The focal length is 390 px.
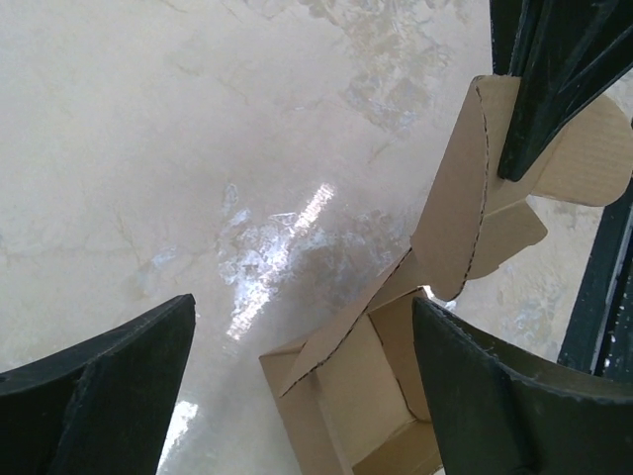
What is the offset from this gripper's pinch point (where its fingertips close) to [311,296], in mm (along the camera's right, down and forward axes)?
(-2, 23, 181)

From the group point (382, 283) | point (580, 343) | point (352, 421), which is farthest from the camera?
point (580, 343)

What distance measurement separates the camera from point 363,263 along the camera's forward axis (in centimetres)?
34.4

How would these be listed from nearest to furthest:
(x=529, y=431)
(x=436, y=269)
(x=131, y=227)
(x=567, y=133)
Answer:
(x=529, y=431) → (x=436, y=269) → (x=567, y=133) → (x=131, y=227)

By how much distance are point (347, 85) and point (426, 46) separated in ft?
0.37

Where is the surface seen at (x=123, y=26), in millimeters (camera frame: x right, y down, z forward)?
(-202, -216, 384)

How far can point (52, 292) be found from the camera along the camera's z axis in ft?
0.99

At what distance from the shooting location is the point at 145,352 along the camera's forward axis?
106 millimetres

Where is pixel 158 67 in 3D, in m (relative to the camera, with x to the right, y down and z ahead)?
(-0.161, -0.170, 0.375)

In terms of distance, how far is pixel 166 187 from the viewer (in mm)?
340

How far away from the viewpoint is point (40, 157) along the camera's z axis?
0.33m

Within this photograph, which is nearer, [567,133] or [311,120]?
[567,133]

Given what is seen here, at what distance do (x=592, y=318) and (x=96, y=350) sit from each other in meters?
0.41

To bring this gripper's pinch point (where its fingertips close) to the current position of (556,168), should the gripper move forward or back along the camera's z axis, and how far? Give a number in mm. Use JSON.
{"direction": "forward", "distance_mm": 42}

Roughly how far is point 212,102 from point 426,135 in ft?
0.71

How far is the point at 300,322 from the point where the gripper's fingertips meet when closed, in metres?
0.18

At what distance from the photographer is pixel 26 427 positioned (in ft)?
0.21

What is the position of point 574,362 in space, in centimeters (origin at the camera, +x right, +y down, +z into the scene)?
(22.7, 11.0, 34.4)

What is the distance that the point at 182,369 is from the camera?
0.14m

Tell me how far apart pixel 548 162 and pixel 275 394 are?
0.23 m

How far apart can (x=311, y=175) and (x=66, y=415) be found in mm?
307

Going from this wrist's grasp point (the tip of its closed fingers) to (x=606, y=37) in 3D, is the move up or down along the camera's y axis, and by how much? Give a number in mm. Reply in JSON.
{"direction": "up", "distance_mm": 89}

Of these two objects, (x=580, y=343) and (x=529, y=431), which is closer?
(x=529, y=431)

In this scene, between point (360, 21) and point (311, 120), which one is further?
point (360, 21)

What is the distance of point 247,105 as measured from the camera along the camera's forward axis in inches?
14.82

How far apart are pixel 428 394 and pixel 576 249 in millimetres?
337

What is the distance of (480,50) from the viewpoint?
43.9cm
